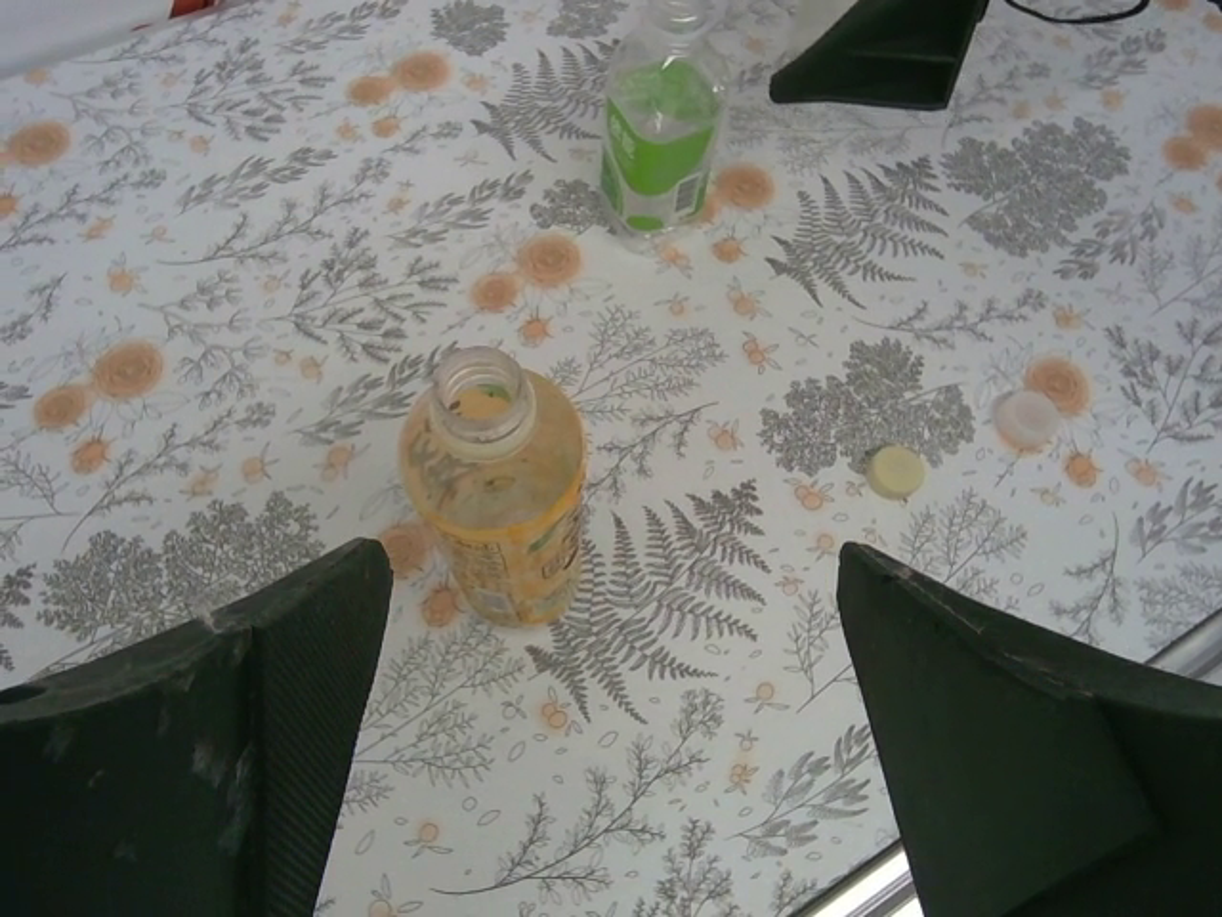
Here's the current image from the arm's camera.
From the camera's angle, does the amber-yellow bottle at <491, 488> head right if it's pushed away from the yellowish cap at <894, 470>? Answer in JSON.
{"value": "no"}
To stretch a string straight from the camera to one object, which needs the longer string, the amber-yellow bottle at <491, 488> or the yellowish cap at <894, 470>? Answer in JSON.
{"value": "the yellowish cap"}
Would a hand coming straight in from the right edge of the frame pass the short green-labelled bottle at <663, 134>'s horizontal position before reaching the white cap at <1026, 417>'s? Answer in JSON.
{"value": "no"}
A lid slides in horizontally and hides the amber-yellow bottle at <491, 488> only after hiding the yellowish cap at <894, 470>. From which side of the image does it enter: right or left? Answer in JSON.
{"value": "right"}
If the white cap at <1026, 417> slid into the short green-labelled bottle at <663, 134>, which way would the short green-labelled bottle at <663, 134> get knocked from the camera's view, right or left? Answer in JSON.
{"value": "left"}
